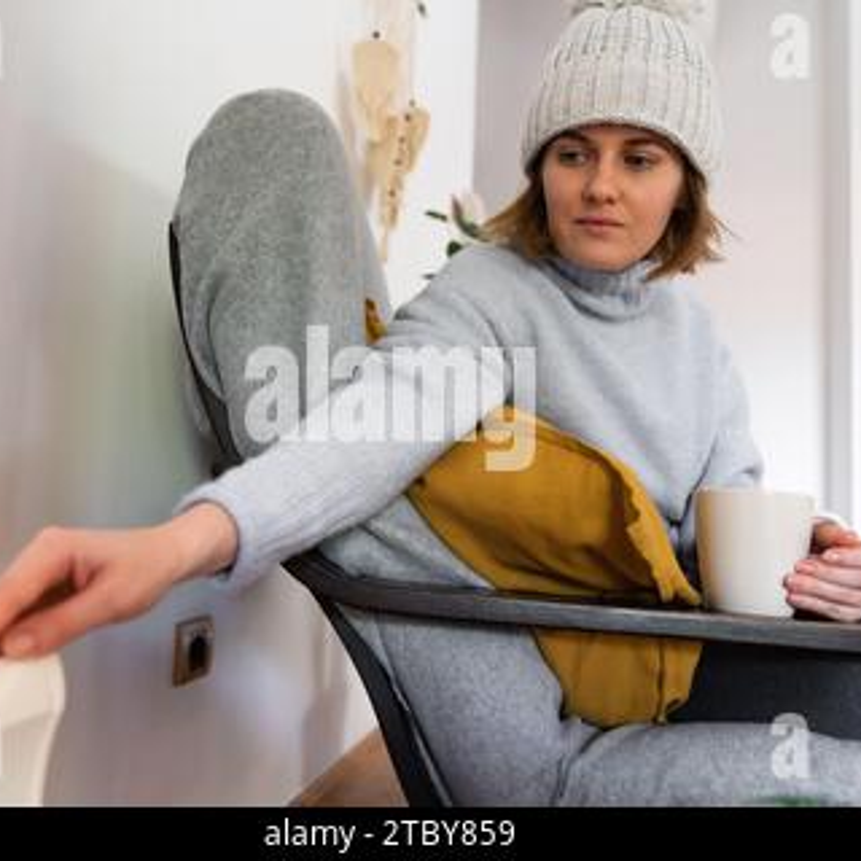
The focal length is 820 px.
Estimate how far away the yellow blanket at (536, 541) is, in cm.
69.6
